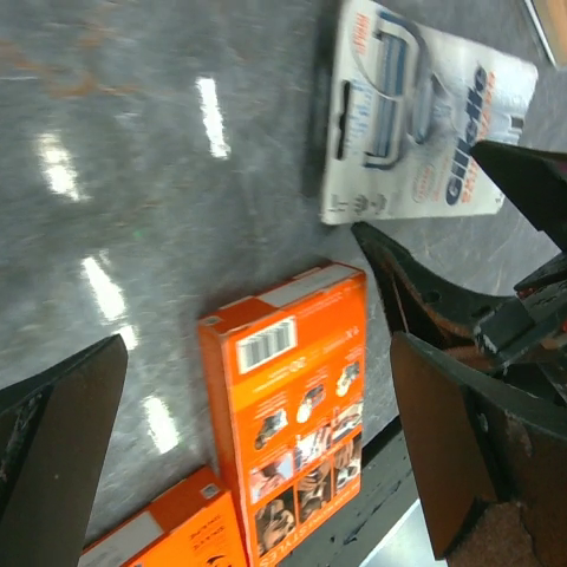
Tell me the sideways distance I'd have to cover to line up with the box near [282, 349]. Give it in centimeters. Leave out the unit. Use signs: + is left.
-1.2
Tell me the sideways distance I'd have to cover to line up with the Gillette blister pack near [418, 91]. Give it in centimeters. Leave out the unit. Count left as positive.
-8.7
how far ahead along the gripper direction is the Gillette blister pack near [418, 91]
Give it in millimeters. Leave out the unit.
159
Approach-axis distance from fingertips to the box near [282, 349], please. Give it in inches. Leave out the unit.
1.6
